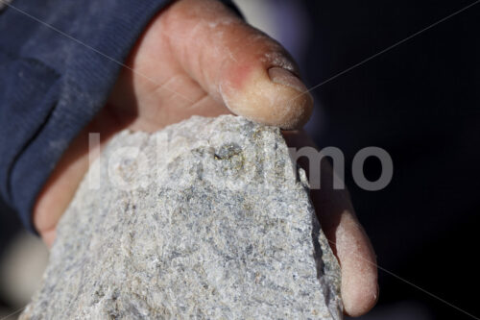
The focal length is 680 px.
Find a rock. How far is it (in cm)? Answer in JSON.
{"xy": [191, 231], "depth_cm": 24.4}
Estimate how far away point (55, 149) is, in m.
0.34
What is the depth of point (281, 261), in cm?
24.1
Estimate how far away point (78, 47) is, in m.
0.33
